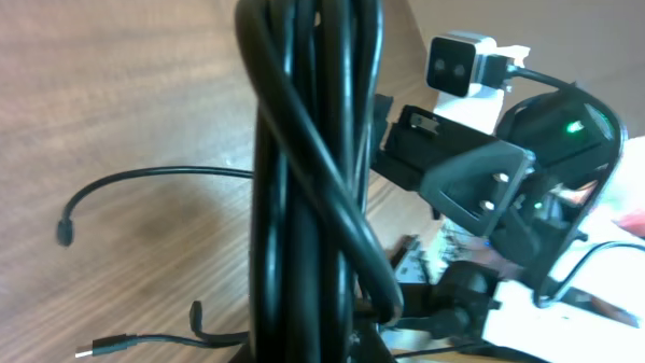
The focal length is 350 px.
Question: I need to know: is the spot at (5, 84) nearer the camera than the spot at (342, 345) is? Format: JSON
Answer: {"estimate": false}

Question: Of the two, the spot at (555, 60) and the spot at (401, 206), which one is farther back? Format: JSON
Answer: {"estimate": "spot at (555, 60)"}

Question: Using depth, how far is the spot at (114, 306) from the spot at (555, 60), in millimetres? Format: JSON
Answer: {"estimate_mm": 848}

